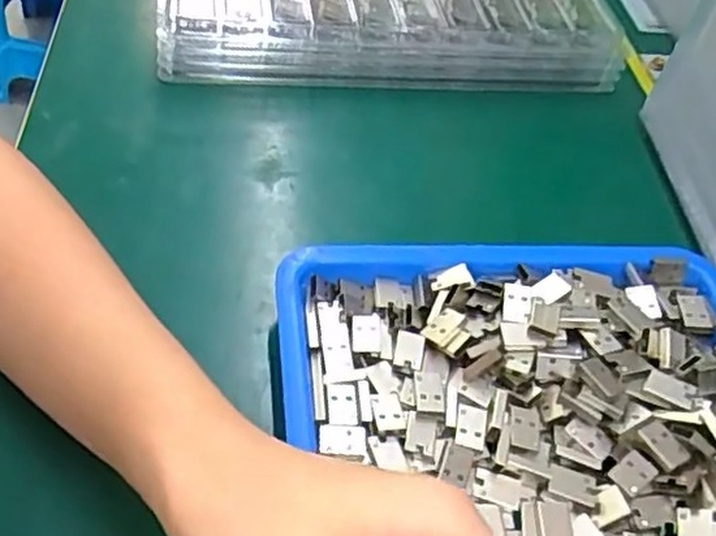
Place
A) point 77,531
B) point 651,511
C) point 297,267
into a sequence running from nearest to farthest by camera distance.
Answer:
point 77,531 → point 651,511 → point 297,267

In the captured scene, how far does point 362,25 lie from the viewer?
17.51 inches

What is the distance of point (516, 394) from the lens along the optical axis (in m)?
0.32

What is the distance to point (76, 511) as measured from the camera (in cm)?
27.1

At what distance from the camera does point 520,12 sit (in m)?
0.48

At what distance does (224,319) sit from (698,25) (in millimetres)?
310

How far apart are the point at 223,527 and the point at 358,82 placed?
32.8cm

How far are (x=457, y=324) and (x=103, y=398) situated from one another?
15.5 cm

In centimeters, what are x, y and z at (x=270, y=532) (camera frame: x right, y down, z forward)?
(-2.3, 6.6, 19.1)

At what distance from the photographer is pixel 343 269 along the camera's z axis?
0.34 m

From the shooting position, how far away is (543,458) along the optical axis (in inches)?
12.05

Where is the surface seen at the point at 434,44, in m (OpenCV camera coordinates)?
(0.047, -0.139, 0.456)

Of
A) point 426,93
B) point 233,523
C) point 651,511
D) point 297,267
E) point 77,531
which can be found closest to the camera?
point 233,523

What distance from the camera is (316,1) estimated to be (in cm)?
46.0

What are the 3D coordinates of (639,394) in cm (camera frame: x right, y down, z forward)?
(11.5, 5.1, 31.8)

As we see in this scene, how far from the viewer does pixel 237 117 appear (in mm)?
435

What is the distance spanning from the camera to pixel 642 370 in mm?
323

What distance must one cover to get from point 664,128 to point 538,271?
152mm

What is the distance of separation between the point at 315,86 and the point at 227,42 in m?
0.06

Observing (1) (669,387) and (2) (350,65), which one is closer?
(1) (669,387)

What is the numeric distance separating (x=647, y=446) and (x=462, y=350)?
7.9 cm

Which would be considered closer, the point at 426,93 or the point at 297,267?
the point at 297,267

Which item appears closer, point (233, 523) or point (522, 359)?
point (233, 523)
